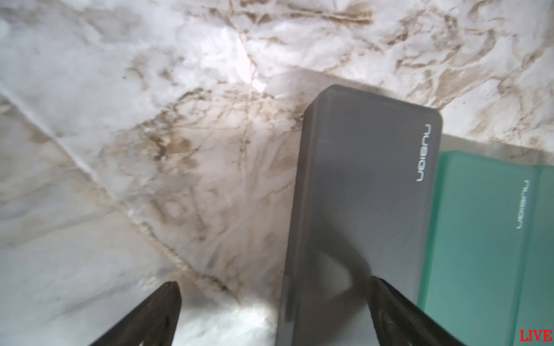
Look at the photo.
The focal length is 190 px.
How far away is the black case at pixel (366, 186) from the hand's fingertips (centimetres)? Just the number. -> 6.5
